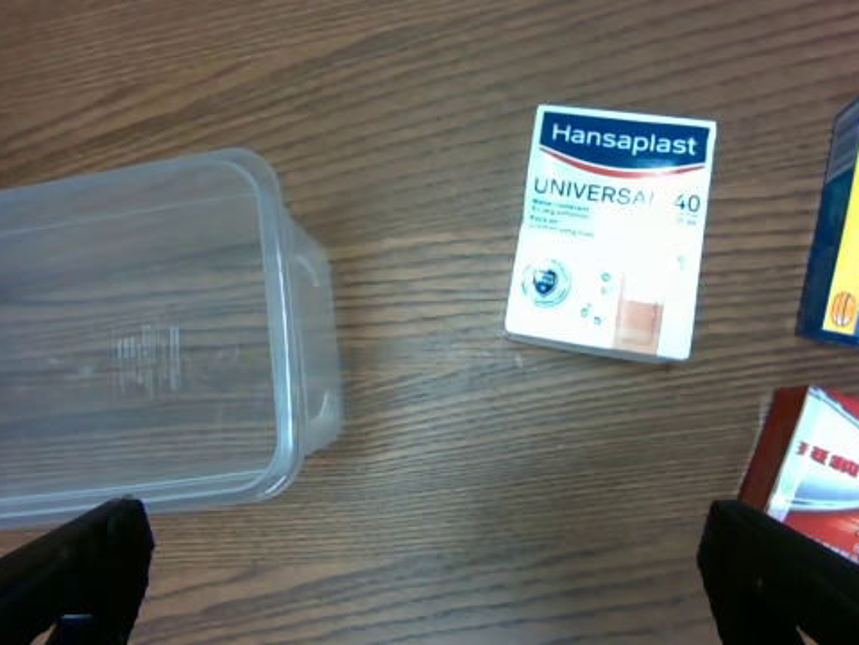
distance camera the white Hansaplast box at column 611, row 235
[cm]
It's 25.7 centimeters away.
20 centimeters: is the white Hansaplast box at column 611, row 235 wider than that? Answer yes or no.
no
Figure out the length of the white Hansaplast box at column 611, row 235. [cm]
Best guess, 11.0 centimeters.
